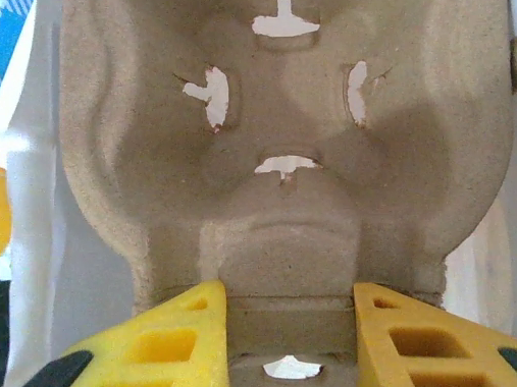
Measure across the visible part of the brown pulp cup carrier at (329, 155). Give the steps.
Physical size ≈ 10.2 cm
Opposite edges: (63, 155), (509, 155)
Size in pixels = 509 − 63 = 446 px
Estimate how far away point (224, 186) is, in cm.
12.1
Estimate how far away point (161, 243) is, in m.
0.094
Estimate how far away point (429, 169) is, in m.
0.099
